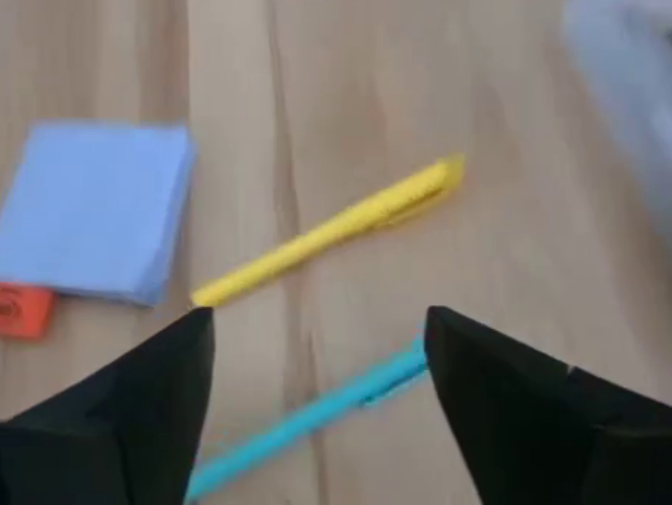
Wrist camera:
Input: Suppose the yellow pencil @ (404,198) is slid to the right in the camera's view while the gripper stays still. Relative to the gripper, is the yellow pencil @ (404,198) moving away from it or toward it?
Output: away from it
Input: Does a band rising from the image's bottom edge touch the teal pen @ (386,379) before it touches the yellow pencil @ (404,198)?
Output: yes
